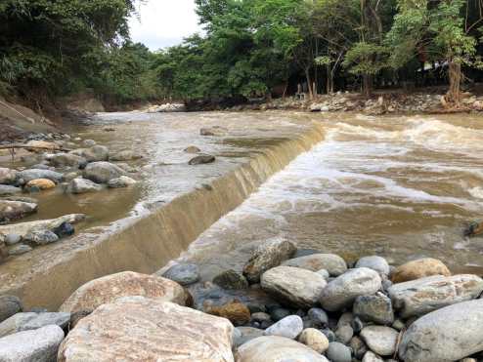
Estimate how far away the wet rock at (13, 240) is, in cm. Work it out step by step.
Edges: (4, 239), (21, 239)
Real size ≈ 15.1 cm
Size in the image = 21 - 4 = 17 px
Focal length ≈ 400 px
Depth = focal length × real size / size in the image = 400 × 15.1 / 17 = 355.3 cm
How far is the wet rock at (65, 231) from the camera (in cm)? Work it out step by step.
Edges: (56, 235), (73, 225)
Real size ≈ 18.2 cm
Size in the image = √((73 - 56)² + (235 - 225)²) = 20 px
Depth = focal length × real size / size in the image = 400 × 18.2 / 20 = 364.0 cm
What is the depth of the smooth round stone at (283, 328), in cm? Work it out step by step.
Edges: (268, 326), (301, 331)
Real size ≈ 21.6 cm
Size in the image = √((301 - 268)² + (331 - 326)²) = 33 px
Depth = focal length × real size / size in the image = 400 × 21.6 / 33 = 261.8 cm
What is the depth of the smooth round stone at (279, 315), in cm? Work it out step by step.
Edges: (271, 319), (289, 310)
Real size ≈ 14.9 cm
Size in the image = √((289 - 271)² + (319 - 310)²) = 20 px
Depth = focal length × real size / size in the image = 400 × 14.9 / 20 = 298.0 cm
